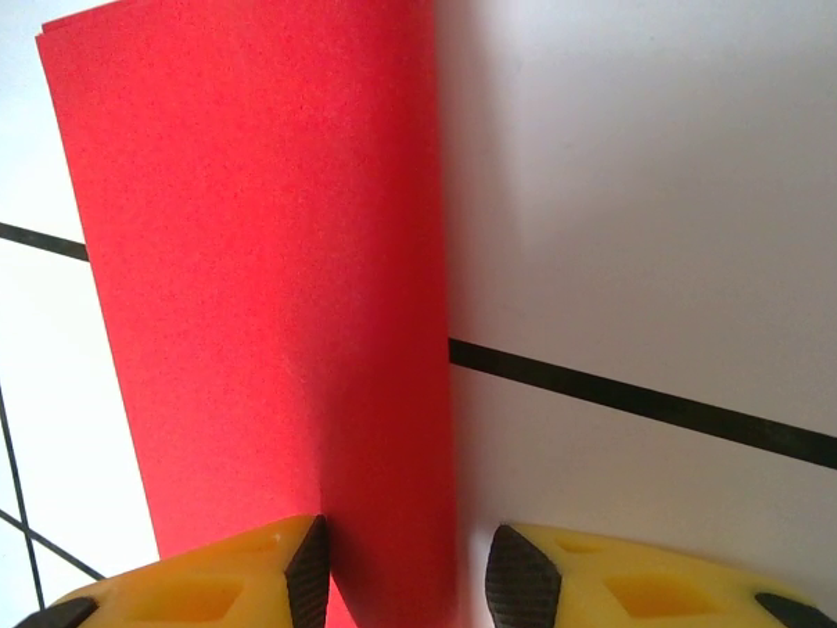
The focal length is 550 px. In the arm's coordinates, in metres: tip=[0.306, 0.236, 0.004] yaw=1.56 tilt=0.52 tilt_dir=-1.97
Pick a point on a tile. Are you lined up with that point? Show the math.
Tile: pixel (83, 491)
Going straight down, the gripper lands at: (423, 540)
Error right in the image ≈ -0.099 m
Error up in the image ≈ -0.017 m, ignoring height (the point only appears above the landing spot because of the viewpoint)
Image right, in the arm's axes = (cos(yaw), sin(yaw)) = (cos(1.56), sin(1.56)) = (0.011, 1.000)
Image up, in the arm's axes = (-sin(yaw), cos(yaw)) = (-1.000, 0.011)
Move = error right × image right + error up × image up = -0.099 × (0.011, 1.000) + (-0.017) × (-1.000, 0.011) = (0.016, -0.099) m
Goal = tip + move = (0.306, 0.236) + (0.016, -0.099) = (0.322, 0.137) m
Length of the move = √(0.016² + (-0.099)²) = 0.100 m
Lined up (within 0.02 m)? 0.100 ≥ 0.02, so no
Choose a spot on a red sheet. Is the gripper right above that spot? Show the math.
Red sheet: pixel (252, 146)
Going straight down, the gripper lands at: (423, 540)
Error right in the image ≈ -0.020 m
Error up in the image ≈ 0.064 m
Image right, in the arm's axes = (cos(yaw), sin(yaw)) = (cos(1.56), sin(1.56)) = (0.011, 1.000)
Image up, in the arm's axes = (-sin(yaw), cos(yaw)) = (-1.000, 0.011)
Move = error right × image right + error up × image up = -0.020 × (0.011, 1.000) + 0.064 × (-1.000, 0.011) = (-0.064, -0.019) m
Goal = tip + move = (0.306, 0.236) + (-0.064, -0.019) = (0.242, 0.217) m
Length of the move = √((-0.064)² + (-0.019)²) = 0.067 m
Lined up (within 0.02 m)? 0.067 ≥ 0.02, so no
